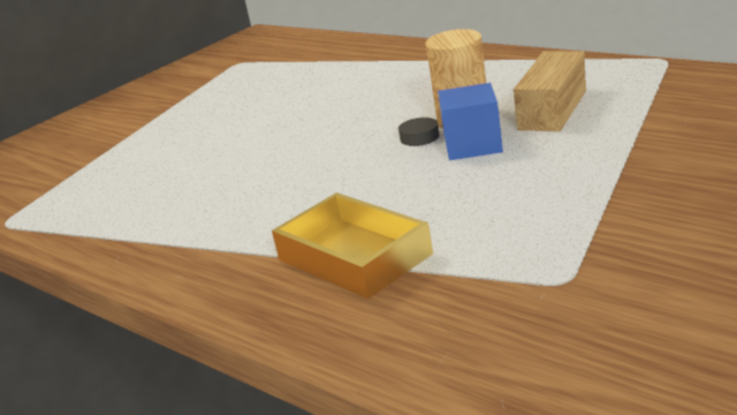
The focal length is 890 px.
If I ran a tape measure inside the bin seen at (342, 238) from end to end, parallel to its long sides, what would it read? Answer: 3.4 inches.
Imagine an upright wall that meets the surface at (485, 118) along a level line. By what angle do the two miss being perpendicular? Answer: 90°.
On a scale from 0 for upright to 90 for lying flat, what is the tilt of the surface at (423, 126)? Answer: 88°.
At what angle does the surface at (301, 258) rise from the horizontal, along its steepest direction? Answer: 90°.
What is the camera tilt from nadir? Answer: 63°.
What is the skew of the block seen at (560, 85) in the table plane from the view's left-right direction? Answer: 64°.
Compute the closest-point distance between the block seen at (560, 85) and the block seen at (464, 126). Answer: 0.7 inches.
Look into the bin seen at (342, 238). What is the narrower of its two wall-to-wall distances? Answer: 2.2 inches.
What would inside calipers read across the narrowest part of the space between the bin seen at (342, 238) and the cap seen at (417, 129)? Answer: 5.2 inches.
